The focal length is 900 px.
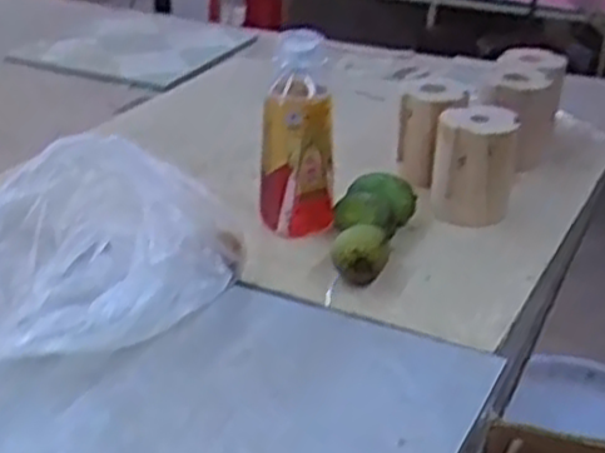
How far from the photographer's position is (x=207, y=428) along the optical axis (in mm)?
623

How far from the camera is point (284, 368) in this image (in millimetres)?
702

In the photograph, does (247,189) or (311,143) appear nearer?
(311,143)

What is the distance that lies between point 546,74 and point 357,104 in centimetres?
30.5

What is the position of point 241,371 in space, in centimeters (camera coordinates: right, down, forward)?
(-4.7, 11.1, 68.5)

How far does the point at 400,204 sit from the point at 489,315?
152 millimetres

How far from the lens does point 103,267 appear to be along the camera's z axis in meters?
0.777

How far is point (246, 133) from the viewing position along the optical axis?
3.563 ft

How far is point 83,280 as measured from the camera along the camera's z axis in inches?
30.63

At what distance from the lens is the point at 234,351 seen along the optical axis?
2.321 ft

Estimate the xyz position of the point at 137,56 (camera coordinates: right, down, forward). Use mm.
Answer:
(-245, -252, 1338)

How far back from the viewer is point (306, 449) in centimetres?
62.4

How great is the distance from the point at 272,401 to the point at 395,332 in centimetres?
12.4

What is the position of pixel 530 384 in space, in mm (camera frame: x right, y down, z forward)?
(303, 211, 1202)

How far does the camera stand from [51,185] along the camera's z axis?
71.9 centimetres

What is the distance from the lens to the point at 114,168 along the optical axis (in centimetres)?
75.9

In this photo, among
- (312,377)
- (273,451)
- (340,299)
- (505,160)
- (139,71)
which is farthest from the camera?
(139,71)

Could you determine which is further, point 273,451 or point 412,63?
point 412,63

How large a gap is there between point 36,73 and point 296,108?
629mm

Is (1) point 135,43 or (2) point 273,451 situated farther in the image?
(1) point 135,43

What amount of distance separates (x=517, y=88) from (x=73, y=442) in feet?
2.156

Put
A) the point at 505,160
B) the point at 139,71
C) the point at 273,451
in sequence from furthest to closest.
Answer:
1. the point at 139,71
2. the point at 505,160
3. the point at 273,451
